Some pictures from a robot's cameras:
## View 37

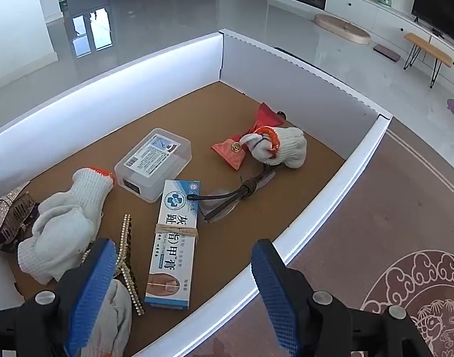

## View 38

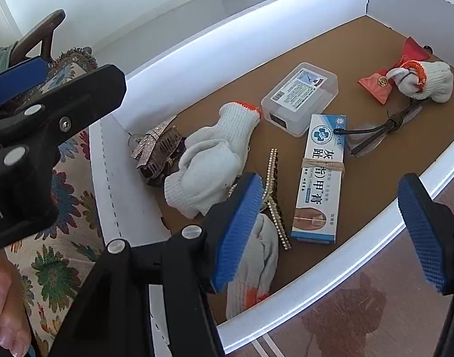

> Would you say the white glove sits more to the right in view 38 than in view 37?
Yes
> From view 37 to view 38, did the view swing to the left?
Yes
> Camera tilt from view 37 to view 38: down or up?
Down
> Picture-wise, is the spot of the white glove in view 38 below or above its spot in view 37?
Above
